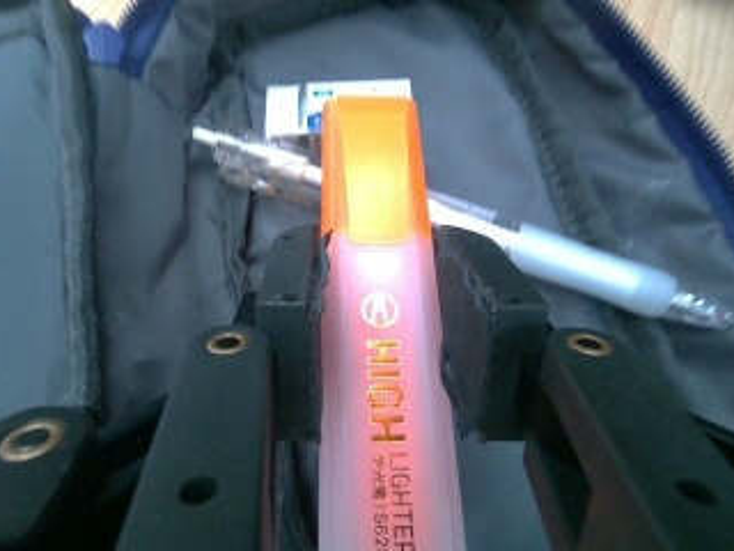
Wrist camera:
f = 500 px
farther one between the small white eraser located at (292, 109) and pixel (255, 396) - the small white eraser located at (292, 109)
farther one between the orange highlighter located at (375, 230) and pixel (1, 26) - pixel (1, 26)
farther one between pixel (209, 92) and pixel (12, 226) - pixel (209, 92)
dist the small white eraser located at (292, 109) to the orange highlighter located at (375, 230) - 5.8 centimeters
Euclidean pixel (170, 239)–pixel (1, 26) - 7.1 centimeters
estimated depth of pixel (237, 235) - 13.7 centimeters
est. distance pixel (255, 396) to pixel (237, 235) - 8.1 centimeters
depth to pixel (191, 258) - 13.2 centimeters
